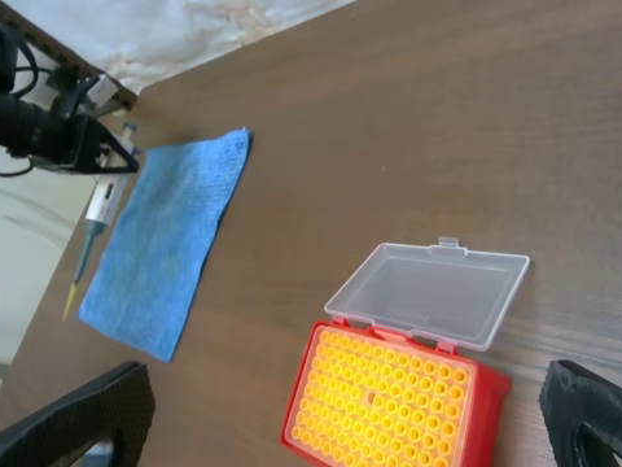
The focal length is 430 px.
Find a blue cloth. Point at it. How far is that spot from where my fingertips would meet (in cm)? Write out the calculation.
Where the fingertips would meet: pixel (347, 367), depth: about 9.9 cm
Blue cloth: pixel (143, 289), depth: about 58.3 cm
Forward = object depth - fingertip depth = 58.3 - 9.9 = 48.4 cm
Right of the fingertips: about -27.9 cm
Down from the fingertips: about 4.3 cm
Total distance = sqrt(forward^2 + right^2 + down^2) = sqrt(48.4^2 + (-27.9)^2 + 4.3^2) = 56.0 cm
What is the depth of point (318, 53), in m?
0.548
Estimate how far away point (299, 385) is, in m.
0.288
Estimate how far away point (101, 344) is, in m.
0.602
